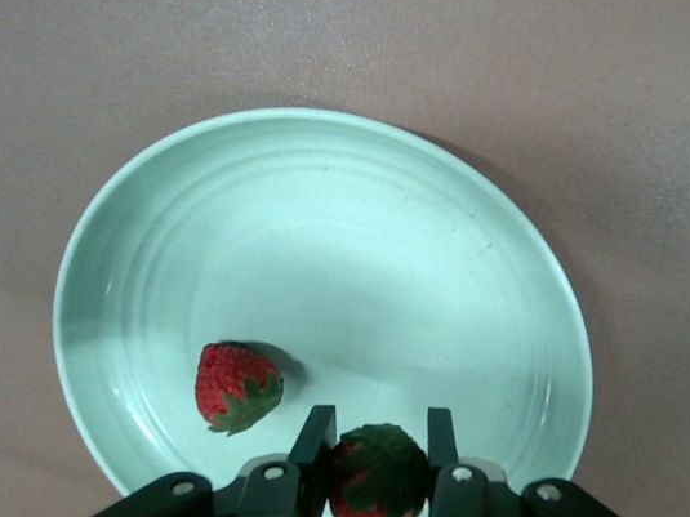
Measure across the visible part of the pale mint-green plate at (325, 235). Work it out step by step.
True size ~ 18.3 cm
Opposite edges: (55, 302), (574, 297)
Apparent size = sqrt((574 - 55)**2 + (302 - 297)**2) = 519 px
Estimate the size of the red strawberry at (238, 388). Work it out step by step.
True size ~ 3.2 cm
Opposite edges: (229, 435), (246, 349)
Apparent size = sqrt((246 - 229)**2 + (435 - 349)**2) = 88 px
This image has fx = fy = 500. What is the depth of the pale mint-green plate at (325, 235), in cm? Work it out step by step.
Distance = focal length * true size / apparent size = 500 * 18.3 / 519 = 17.6 cm
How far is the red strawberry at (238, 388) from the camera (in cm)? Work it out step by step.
Distance = focal length * true size / apparent size = 500 * 3.2 / 88 = 18.2 cm
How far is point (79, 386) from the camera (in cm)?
19.6
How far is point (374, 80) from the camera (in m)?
0.172
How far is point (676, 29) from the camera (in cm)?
15.8
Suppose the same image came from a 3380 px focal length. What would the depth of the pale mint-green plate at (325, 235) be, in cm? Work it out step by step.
Distance = focal length * true size / apparent size = 3380 * 18.3 / 519 = 119.2 cm
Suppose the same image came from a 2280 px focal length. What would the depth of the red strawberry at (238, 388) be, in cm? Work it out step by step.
Distance = focal length * true size / apparent size = 2280 * 3.2 / 88 = 82.9 cm
